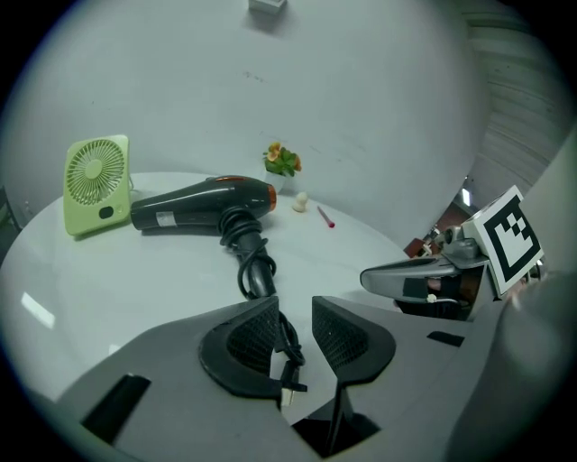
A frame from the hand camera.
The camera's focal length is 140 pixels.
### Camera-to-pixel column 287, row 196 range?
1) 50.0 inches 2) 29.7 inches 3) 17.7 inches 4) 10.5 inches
3

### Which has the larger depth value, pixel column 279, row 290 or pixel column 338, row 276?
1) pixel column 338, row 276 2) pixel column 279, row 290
1

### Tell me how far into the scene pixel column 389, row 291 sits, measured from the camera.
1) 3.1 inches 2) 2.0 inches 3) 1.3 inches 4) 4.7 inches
4

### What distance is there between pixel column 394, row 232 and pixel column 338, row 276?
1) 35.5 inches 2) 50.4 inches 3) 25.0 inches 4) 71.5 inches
1

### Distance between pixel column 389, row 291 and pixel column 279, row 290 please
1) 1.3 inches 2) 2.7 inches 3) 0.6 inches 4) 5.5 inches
4

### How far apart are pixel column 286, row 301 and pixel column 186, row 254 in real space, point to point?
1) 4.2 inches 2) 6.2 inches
2

